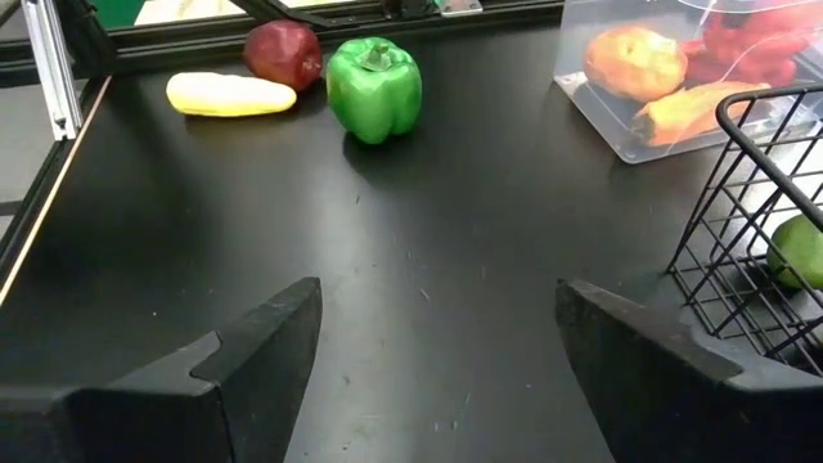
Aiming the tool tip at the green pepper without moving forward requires 4 cm left and 6 cm up.
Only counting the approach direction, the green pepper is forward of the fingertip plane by 27 cm.
